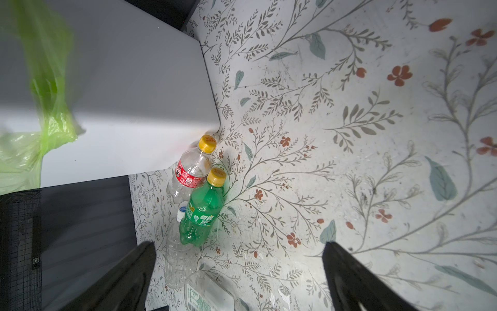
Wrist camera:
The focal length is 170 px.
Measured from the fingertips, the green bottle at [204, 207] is 211mm away.
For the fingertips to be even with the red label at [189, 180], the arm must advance 206mm.
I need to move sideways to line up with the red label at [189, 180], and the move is 91mm left.
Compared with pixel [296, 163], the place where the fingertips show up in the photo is lower.
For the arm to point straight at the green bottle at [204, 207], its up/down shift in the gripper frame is 124mm down.
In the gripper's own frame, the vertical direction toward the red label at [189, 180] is down.
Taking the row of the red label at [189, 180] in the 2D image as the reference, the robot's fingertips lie below it.
